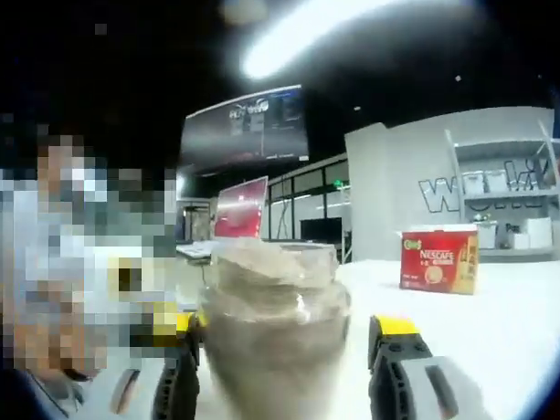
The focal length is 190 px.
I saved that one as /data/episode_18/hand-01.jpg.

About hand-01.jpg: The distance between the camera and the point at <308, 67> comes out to 63.9 inches.
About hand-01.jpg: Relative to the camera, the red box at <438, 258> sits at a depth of 14.8 inches.
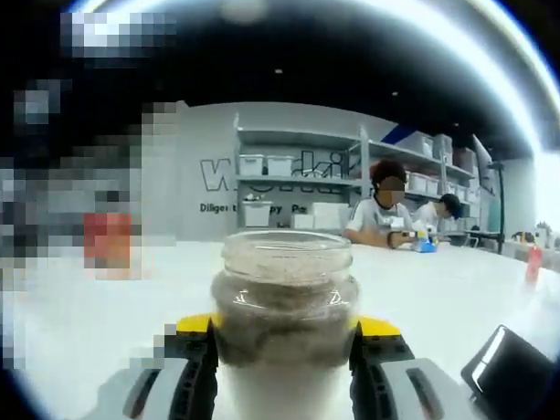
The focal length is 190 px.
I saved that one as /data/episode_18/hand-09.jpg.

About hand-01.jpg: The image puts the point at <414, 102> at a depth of 70.7 inches.
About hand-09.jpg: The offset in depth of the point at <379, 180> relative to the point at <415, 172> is -58.5 inches.
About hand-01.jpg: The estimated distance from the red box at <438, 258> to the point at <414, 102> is 98.3 inches.
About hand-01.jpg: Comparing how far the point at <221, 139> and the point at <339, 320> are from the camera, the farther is the point at <221, 139>.
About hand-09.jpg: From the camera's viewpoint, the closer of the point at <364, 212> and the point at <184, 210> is the point at <364, 212>.
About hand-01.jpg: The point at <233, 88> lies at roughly 76.0 inches from the camera.
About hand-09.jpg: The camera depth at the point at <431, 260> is 23.3 inches.
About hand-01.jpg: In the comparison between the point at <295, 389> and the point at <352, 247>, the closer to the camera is the point at <295, 389>.
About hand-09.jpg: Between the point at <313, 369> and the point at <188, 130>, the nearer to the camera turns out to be the point at <313, 369>.
